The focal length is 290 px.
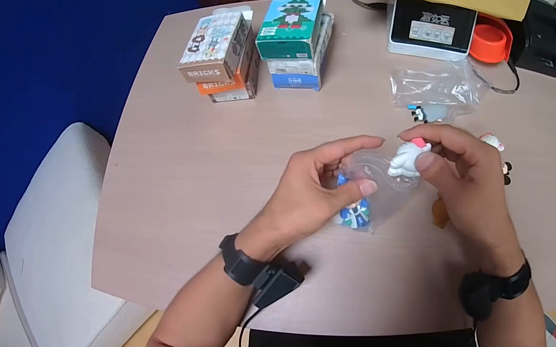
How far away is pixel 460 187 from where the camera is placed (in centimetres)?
21.3

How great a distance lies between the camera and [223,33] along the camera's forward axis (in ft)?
1.300

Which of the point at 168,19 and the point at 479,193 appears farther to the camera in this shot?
the point at 168,19

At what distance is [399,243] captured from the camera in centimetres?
37.0

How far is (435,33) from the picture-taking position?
407mm

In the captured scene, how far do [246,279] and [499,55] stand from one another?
0.553m

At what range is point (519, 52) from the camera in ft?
1.235

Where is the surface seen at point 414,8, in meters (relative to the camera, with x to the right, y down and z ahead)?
(0.212, -0.279, 0.385)

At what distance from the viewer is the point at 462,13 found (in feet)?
1.165

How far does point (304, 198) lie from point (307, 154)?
0.150ft

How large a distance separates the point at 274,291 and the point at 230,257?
66 millimetres

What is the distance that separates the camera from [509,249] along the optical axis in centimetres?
20.6

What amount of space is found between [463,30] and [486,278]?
40.7 centimetres

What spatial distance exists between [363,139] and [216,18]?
0.308 metres

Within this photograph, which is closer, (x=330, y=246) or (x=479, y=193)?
(x=479, y=193)

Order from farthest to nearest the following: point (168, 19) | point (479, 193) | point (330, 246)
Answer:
point (168, 19) → point (330, 246) → point (479, 193)

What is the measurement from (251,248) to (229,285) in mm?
53

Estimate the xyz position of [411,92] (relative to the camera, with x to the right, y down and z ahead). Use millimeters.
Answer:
(209, -131, 414)

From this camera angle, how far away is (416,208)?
15.23 inches

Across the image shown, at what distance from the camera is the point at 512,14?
290 mm

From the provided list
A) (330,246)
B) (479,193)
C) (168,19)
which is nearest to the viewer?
(479,193)

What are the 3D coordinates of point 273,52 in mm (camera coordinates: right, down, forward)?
(-12, -173, 391)
